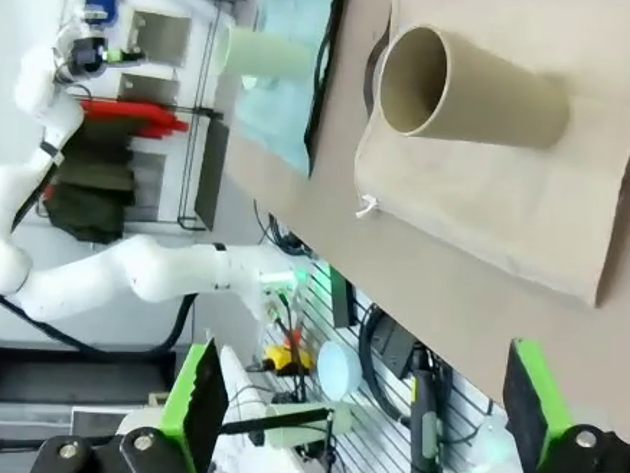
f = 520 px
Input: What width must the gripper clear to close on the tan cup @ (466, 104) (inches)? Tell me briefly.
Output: To fit around the tan cup @ (466, 104), the fingers should spread 2.9 in.
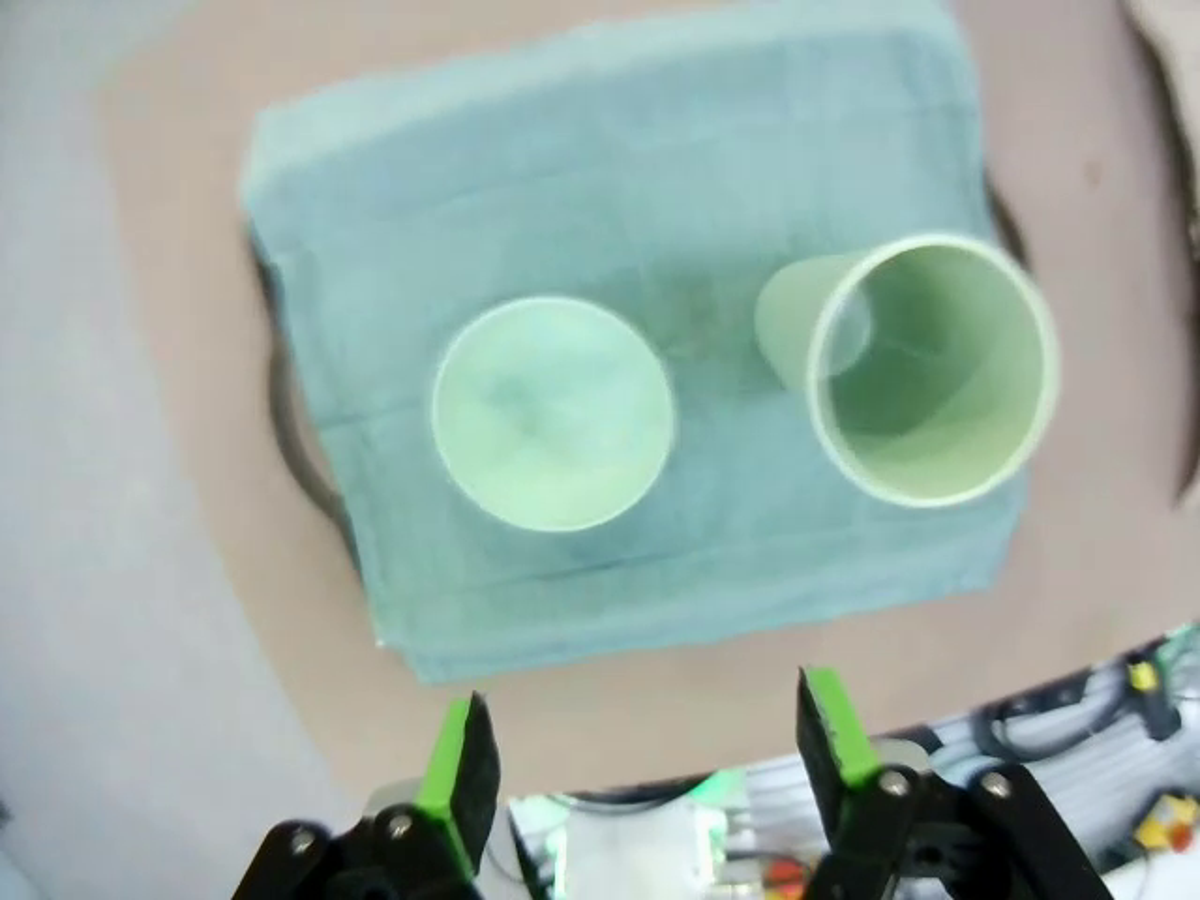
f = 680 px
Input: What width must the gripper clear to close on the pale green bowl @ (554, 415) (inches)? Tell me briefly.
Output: To fit around the pale green bowl @ (554, 415), the fingers should spread 4.5 in.
